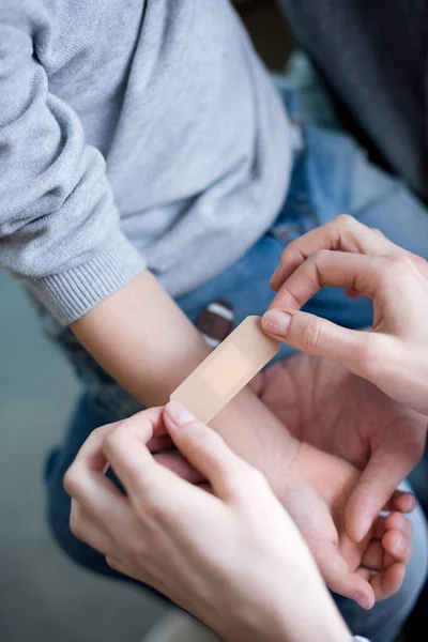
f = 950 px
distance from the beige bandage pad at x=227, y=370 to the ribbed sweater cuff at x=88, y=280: 102 mm.
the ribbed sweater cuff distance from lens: 585 mm.
